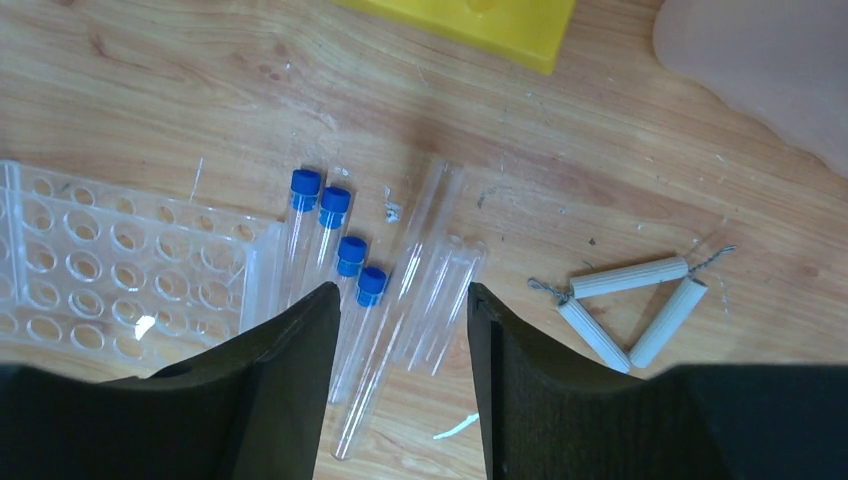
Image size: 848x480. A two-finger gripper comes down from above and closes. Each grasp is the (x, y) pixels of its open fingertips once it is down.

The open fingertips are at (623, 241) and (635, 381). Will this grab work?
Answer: Yes

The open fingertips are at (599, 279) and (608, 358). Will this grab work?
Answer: No

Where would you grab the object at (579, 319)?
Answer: [[627, 245], [642, 376]]

